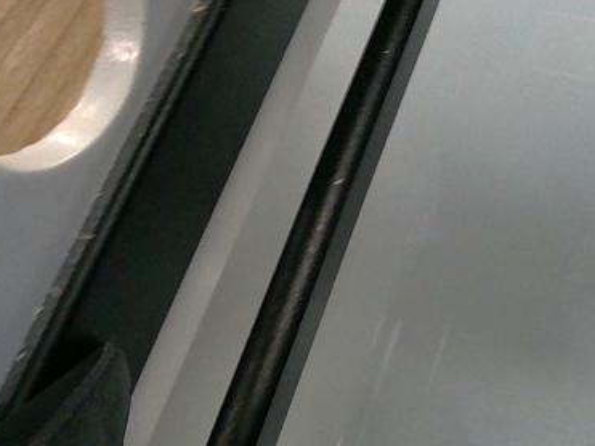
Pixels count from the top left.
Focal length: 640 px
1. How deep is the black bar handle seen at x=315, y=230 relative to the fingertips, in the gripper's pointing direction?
The black bar handle seen at x=315, y=230: 0.8 centimetres.
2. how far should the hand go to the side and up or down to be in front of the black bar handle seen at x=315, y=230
Move 0.9 centimetres left and 2.1 centimetres up to align with the black bar handle seen at x=315, y=230.
